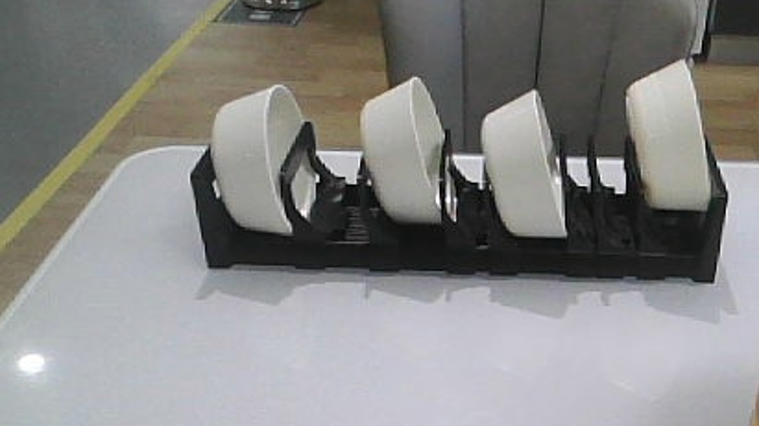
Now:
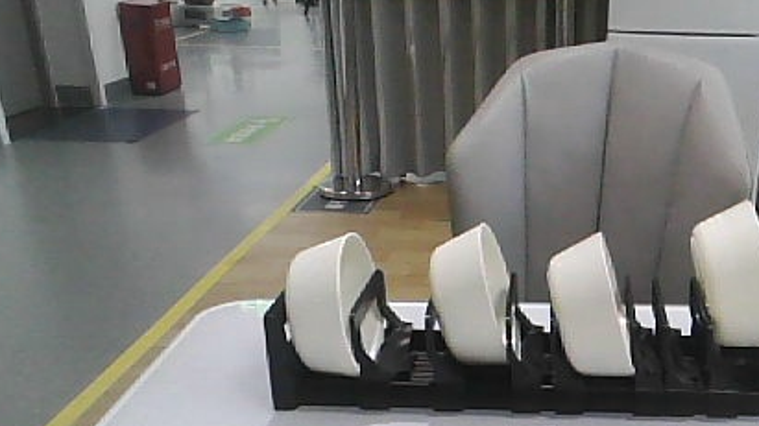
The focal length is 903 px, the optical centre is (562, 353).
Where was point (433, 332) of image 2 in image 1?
[366, 187]
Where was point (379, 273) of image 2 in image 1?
[308, 125]
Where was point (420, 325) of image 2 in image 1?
[352, 180]
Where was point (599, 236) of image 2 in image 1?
[533, 95]
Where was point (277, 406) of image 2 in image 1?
[211, 264]
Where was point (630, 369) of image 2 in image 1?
[563, 231]
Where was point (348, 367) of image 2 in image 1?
[280, 227]
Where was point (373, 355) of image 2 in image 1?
[306, 213]
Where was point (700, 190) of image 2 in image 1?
[643, 25]
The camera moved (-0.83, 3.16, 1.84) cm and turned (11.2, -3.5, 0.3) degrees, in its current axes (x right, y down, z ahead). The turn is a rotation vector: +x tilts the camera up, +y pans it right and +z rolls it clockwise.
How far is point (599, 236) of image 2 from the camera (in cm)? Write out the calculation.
Match in image 1: (533, 95)
Lens distortion: small
Corrected for the turn = (533, 95) rotated by (-11.2, 3.5, -0.3) degrees = (588, 278)
Parallax in y = 278 - 236 = 42 px
Pixels from centre = 278 - 353 = -75 px
Depth = (focal length * move down - pixels from centre * move ahead) / parallax = (903 * 3.16 - (-75) * 1.84) / 42 = (2853.48 - (-138)) / 42 = 2991.48 / 42 = 71.2 cm
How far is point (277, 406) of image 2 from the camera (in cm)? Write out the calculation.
Match in image 1: (211, 264)
Lens distortion: small
Corrected for the turn = (211, 264) rotated by (-11.2, 3.5, -0.3) degrees = (273, 443)
Parallax in y = 443 - 406 = 37 px
Pixels from centre = 443 - 353 = 90 px
Depth = (focal length * move down - pixels from centre * move ahead) / parallax = (903 * 3.16 - 90 * 1.84) / 37 = (2853.48 - 165.6) / 37 = 2687.88 / 37 = 72.6 cm
